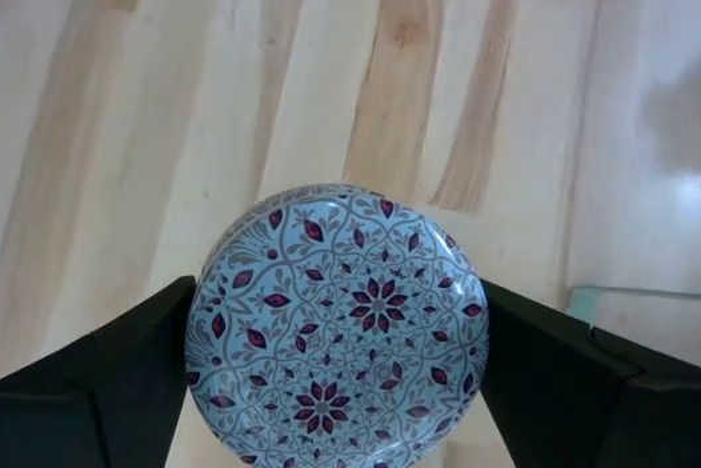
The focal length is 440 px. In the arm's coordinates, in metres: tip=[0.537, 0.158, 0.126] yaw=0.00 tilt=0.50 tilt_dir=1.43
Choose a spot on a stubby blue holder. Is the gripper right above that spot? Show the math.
Stubby blue holder: at (337, 327)
Where the gripper would land: (337, 299)
Offset right in the image ≈ -0.005 m
Offset up in the image ≈ -0.005 m
Image right, in the arm's axes = (cos(yaw), sin(yaw)) = (cos(0.00), sin(0.00)) = (1.000, 0.000)
Image up, in the arm's axes = (-sin(yaw), cos(yaw)) = (0.000, 1.000)
Move = offset right × image right + offset up × image up = -0.005 × (1.000, 0.000) + (-0.005) × (0.000, 1.000) = (-0.005, -0.005) m
Target = tip + move = (0.537, 0.158) + (-0.005, -0.005) = (0.532, 0.153) m
Distance to move = √((-0.005)² + (-0.005)²) = 0.007 m
Lined up (within 0.02 m)? 0.007 < 0.02, so yes
